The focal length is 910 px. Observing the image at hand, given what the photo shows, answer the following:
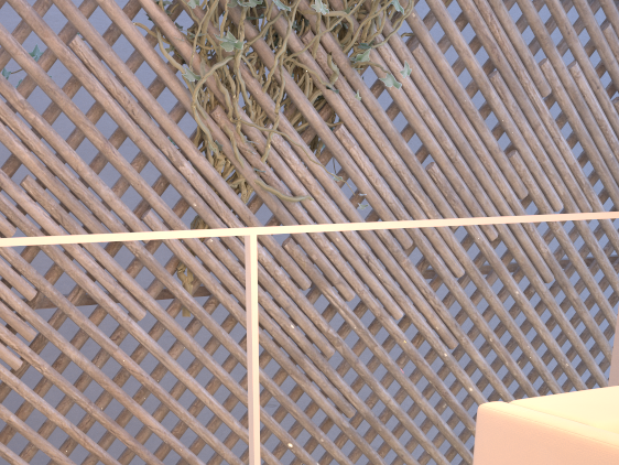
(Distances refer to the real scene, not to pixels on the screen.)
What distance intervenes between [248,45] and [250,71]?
0.23 ft

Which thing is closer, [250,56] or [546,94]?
[250,56]

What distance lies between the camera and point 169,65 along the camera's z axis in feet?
8.54

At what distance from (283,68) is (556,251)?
119 cm

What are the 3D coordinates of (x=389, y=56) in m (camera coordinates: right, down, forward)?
(0.21, -0.44, 2.87)

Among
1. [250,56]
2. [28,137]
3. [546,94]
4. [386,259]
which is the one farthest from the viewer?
[546,94]

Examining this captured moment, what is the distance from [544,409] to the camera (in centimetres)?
76

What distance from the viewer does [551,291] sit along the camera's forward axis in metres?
3.32

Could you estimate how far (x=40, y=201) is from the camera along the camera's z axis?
2360 mm

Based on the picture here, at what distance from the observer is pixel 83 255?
2.41m

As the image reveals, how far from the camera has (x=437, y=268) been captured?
2993 mm

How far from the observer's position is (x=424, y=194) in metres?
2.96

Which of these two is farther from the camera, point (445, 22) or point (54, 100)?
point (445, 22)

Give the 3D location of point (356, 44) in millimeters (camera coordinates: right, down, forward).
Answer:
(115, -458, 2820)

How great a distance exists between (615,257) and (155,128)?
1812 millimetres

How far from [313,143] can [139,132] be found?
61 cm

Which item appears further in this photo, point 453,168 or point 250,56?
point 453,168

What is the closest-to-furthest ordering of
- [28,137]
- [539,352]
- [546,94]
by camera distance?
[28,137] < [546,94] < [539,352]

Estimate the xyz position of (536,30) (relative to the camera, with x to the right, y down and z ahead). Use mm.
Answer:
(649, -529, 3142)

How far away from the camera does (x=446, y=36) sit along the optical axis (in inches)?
120

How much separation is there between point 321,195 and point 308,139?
0.51ft

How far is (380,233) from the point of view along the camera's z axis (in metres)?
2.88

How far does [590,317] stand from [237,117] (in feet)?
4.84
